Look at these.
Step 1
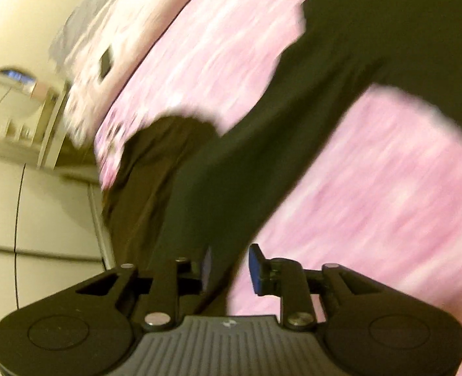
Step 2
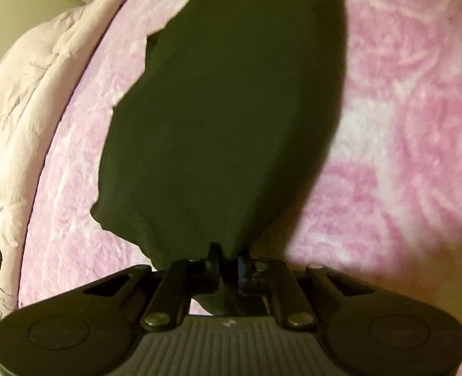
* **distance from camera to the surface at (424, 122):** 115 mm
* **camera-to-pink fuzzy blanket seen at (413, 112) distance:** 121 mm
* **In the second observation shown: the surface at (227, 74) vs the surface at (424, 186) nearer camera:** the surface at (424, 186)
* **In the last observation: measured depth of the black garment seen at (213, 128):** 198 mm
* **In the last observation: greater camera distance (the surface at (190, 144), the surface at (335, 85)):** the surface at (190, 144)
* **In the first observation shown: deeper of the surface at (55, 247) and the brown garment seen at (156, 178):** the surface at (55, 247)
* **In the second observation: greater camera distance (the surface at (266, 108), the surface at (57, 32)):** the surface at (57, 32)
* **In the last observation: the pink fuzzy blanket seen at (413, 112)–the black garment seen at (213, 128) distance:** 156 mm
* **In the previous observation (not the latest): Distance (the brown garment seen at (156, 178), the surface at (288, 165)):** 225 mm
